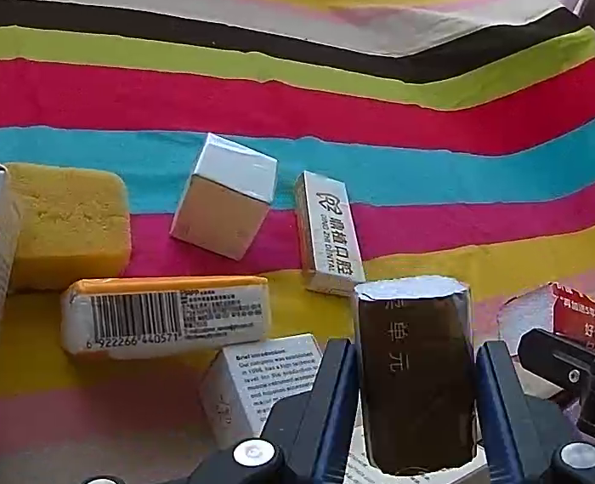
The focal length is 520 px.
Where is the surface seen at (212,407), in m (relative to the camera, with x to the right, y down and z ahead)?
(-0.036, 0.065, 0.201)

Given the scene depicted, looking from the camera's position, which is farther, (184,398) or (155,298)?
(184,398)

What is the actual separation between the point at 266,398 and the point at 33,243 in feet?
0.357

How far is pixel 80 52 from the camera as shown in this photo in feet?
1.056

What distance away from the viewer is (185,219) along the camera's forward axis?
0.253m

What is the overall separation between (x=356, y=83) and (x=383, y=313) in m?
0.395

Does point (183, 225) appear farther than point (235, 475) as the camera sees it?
Yes

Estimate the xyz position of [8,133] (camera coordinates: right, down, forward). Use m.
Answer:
(-0.163, -0.055, 0.253)

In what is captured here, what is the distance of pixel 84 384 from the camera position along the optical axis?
0.194 m

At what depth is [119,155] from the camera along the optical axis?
281 mm

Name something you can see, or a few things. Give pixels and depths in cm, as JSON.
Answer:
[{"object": "red box", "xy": [588, 319], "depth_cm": 19.3}, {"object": "dark brown box", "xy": [416, 394], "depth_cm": 10.7}, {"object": "yellow sponge", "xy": [65, 224], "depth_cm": 20.3}, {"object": "barcoded bar", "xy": [167, 313], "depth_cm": 17.5}, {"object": "striped cloth", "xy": [167, 37], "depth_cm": 38.0}]

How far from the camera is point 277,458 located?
0.260 feet

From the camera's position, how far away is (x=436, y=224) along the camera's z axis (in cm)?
37.2

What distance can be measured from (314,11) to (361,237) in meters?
0.335

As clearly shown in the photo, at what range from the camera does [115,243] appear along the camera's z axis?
209 millimetres

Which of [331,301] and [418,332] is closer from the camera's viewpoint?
[418,332]

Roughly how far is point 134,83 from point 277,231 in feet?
0.468

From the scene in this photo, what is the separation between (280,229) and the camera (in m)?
0.299
